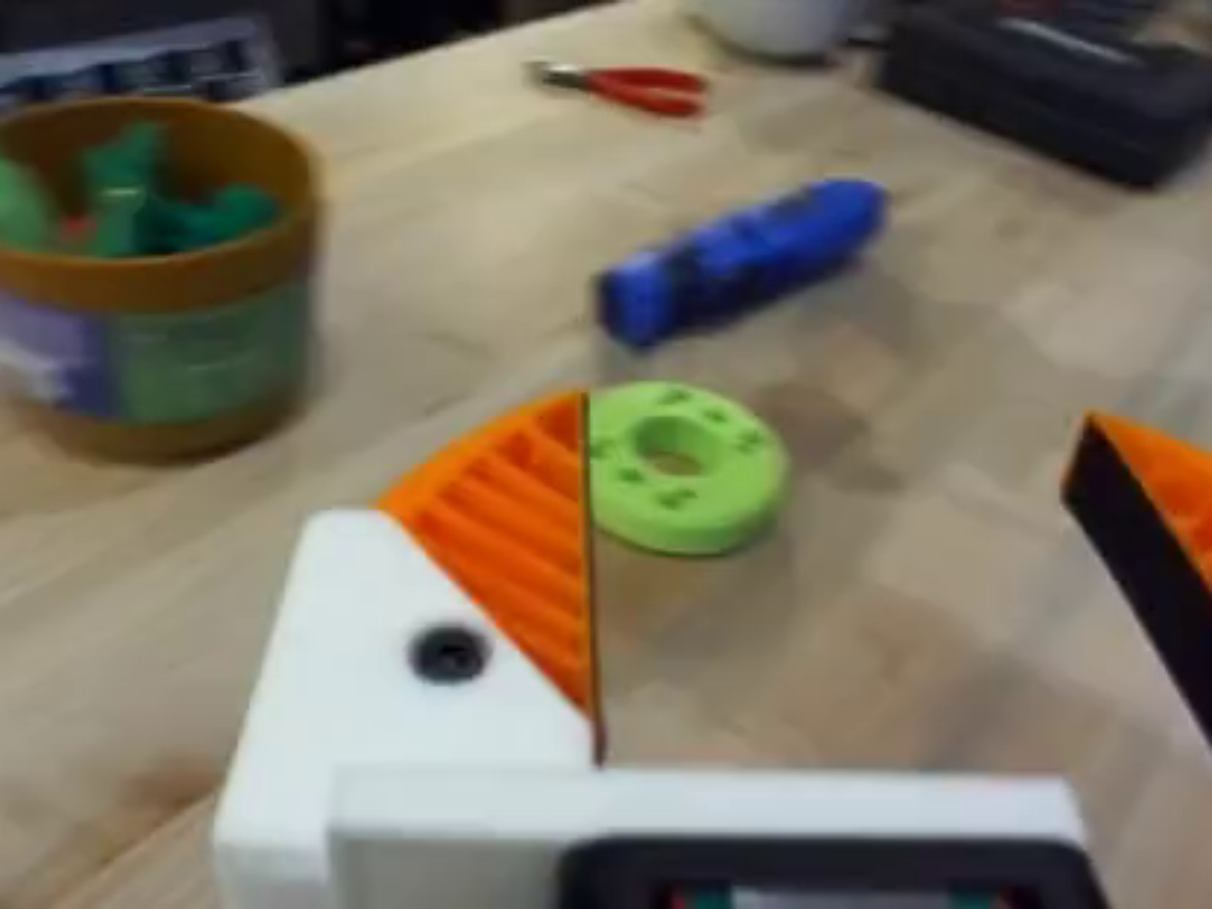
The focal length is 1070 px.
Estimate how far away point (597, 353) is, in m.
0.515
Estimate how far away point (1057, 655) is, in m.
0.398
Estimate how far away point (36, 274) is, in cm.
35.2
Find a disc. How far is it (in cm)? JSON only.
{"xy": [691, 464], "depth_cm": 45.0}
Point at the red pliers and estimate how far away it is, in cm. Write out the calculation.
Position in the image: (664, 92)
Edge pixels: (554, 86), (701, 94)
Size in the image = √((701 − 554)² + (94 − 86)²) = 147 px
Real size ≈ 10.7 cm
Depth = focal length × real size / size in the image = 1070 × 10.7 / 147 = 77.9 cm
